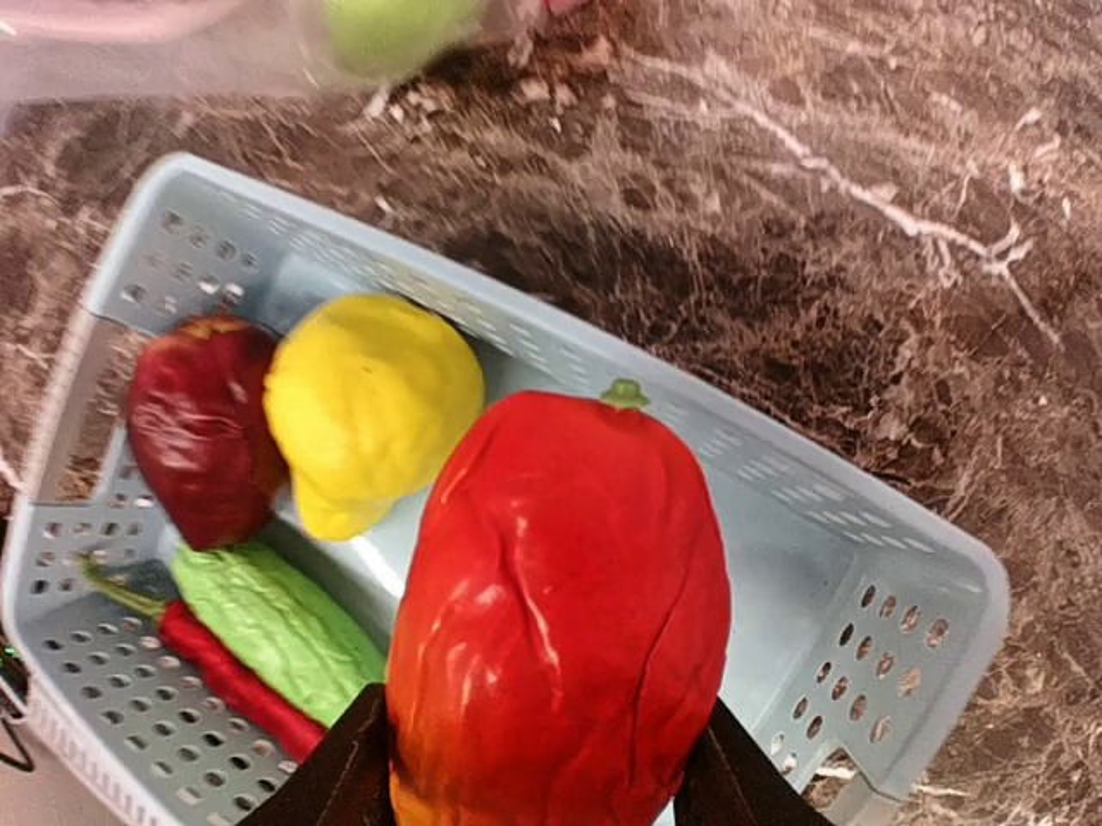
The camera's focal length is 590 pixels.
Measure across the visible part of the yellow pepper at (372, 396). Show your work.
True size ~ 6.6 cm
Opposite edges: (288, 458), (458, 335)
Size in pixels = sqrt((458 - 288)**2 + (458 - 335)**2) = 210 px
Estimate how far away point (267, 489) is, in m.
0.188
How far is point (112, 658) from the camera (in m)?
0.194
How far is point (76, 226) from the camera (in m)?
0.286
